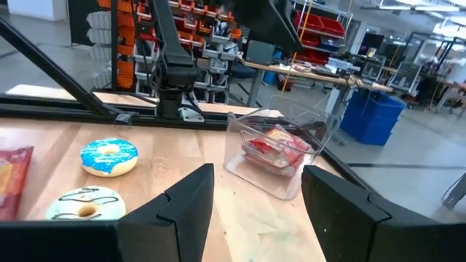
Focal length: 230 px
| the red food packet at 277,148 approach depth from the jaw tips | 26.6cm. |
| fingertip-to-red food packet at 277,148 lateral offset | Right 6.2cm. |
